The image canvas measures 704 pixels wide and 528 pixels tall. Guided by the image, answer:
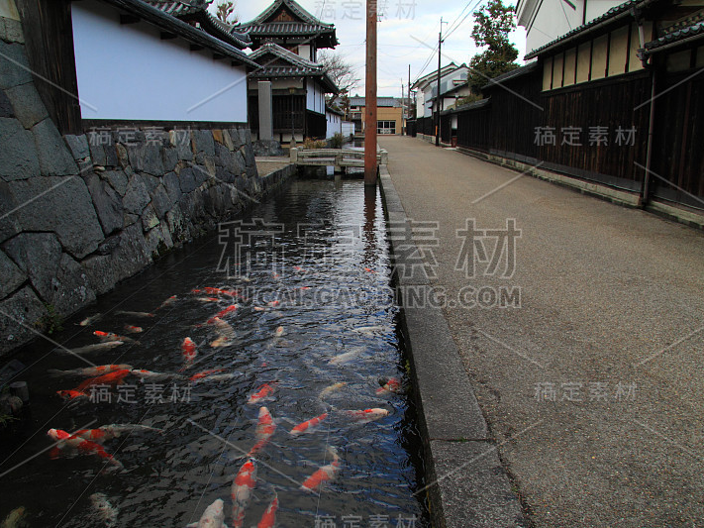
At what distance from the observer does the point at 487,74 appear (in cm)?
3492

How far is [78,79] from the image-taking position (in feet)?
24.0

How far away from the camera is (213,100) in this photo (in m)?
13.4

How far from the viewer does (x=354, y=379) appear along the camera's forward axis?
15.5ft

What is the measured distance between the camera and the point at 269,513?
319 centimetres

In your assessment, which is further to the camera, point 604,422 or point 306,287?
point 306,287

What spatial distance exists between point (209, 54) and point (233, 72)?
2080 mm

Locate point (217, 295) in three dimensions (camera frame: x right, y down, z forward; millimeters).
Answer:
(-1833, 432, 7035)

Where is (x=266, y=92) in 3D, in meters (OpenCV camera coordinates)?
(-4.39, -8.85, 26.61)

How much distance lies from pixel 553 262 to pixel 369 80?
12.2 m

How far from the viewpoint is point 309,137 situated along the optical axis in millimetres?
30343

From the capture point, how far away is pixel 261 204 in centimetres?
1566

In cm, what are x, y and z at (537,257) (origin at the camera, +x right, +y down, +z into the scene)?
(272, -10, 745)

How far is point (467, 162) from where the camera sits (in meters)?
24.9

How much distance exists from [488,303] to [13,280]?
496 cm

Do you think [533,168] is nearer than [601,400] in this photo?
No

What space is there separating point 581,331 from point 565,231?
490 centimetres

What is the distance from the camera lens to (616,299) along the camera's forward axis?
216 inches

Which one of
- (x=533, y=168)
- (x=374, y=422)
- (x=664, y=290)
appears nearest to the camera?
(x=374, y=422)

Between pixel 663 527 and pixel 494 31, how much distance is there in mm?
38581

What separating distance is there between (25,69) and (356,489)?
5885 mm

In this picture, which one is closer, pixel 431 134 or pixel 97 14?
pixel 97 14

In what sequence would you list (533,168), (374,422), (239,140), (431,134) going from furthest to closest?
(431,134)
(533,168)
(239,140)
(374,422)
